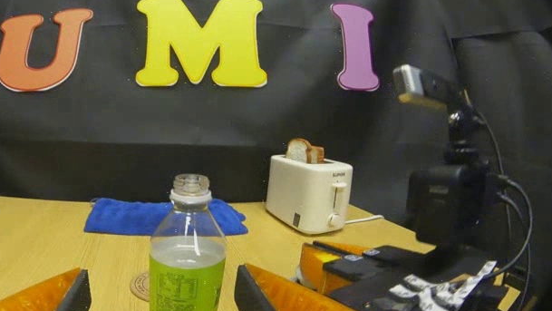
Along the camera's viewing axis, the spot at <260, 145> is 710 mm out.
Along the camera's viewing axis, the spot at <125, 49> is 584 mm out.
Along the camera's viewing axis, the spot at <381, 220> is 673 mm out.
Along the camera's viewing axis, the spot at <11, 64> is 474 mm out.
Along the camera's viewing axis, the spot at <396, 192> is 816 mm out.
